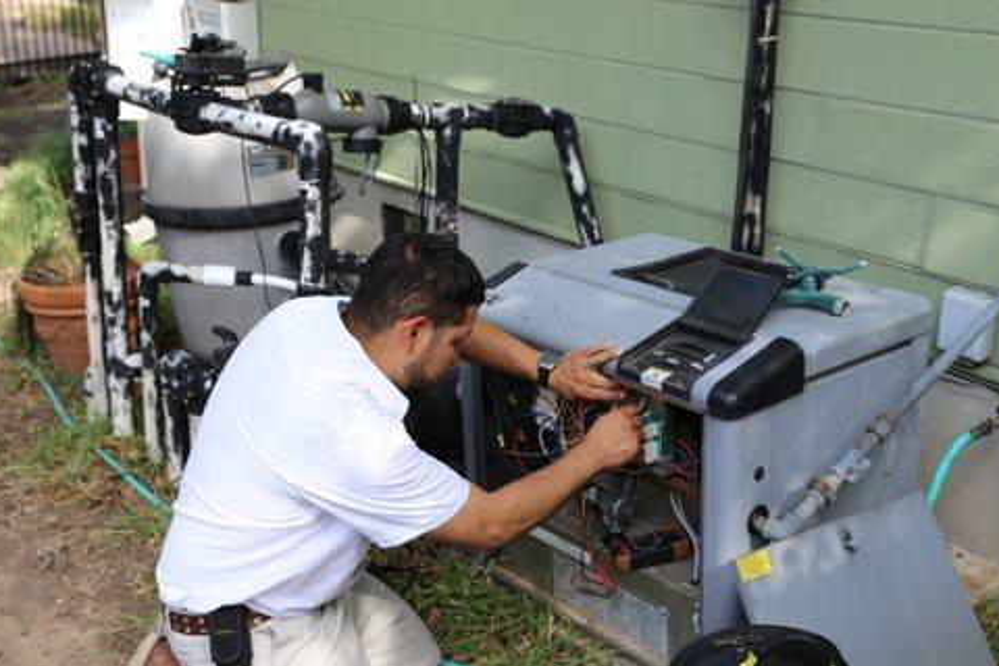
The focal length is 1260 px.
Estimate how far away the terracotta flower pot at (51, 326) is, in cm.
523.8
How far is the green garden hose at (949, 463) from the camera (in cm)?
329.9
